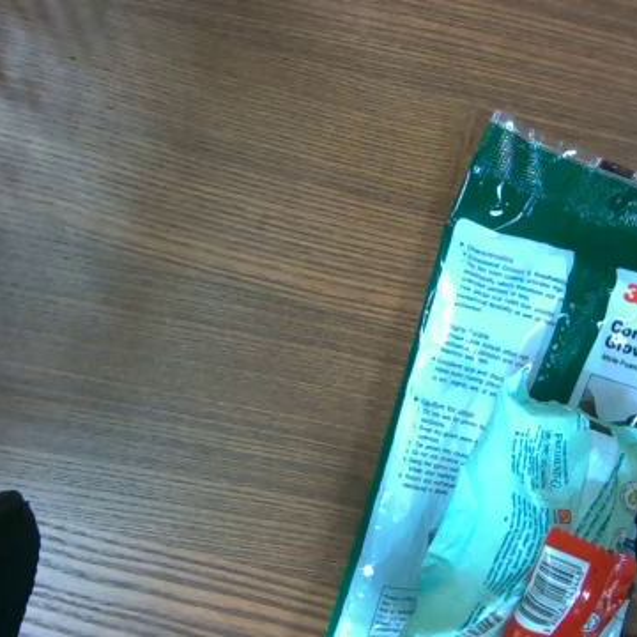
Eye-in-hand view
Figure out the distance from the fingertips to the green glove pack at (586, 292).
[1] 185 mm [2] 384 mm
[1]
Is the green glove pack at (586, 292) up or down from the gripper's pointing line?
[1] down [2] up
[1]
